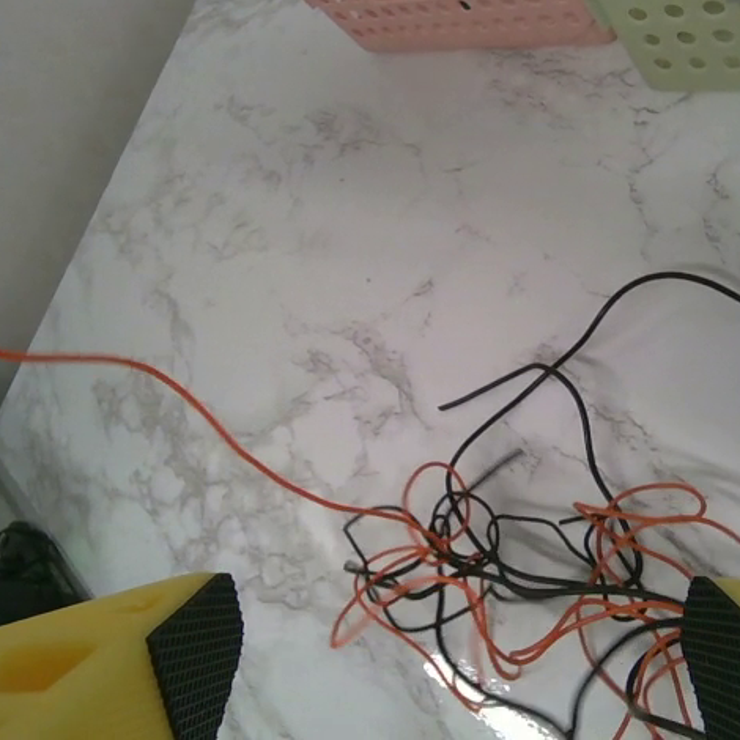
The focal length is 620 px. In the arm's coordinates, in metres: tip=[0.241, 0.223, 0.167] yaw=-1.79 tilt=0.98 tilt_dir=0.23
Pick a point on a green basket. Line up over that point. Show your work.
Green basket: pixel (690, 40)
Spot straight below the gripper: (708, 612)
Gap right in the image ≈ 0.034 m, after correcting for the viewing angle (in raw pixels, the point is left of the landing spot)
Gap up in the image ≈ 0.207 m
Image right, in the arm's axes = (cos(yaw), sin(yaw)) = (cos(-1.79), sin(-1.79)) = (-0.217, -0.976)
Image up, in the arm's axes = (-sin(yaw), cos(yaw)) = (0.976, -0.217)
Move = gap right * image right + gap up * image up = 0.034 * (-0.217, -0.976) + 0.207 * (0.976, -0.217) = (0.195, -0.078) m
Target = tip + move = (0.241, 0.223) + (0.195, -0.078) = (0.436, 0.145) m
Distance to move = sqrt(0.195^2 + (-0.078)^2) = 0.210 m
Lined up already (within 0.02 m)? 0.210 >= 0.02, so no
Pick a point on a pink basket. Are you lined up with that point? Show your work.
Pink basket: pixel (397, 16)
Spot straight below the gripper: (708, 612)
Gap right in the image ≈ -0.114 m
Gap up in the image ≈ 0.320 m
Image right, in the arm's axes = (cos(yaw), sin(yaw)) = (cos(-1.79), sin(-1.79)) = (-0.217, -0.976)
Image up, in the arm's axes = (-sin(yaw), cos(yaw)) = (0.976, -0.217)
Move = gap right * image right + gap up * image up = -0.114 * (-0.217, -0.976) + 0.320 * (0.976, -0.217) = (0.337, 0.042) m
Target = tip + move = (0.241, 0.223) + (0.337, 0.042) = (0.578, 0.265) m
Distance to move = sqrt(0.337^2 + 0.042^2) = 0.340 m
Lined up (within 0.02 m)? 0.340 >= 0.02, so no
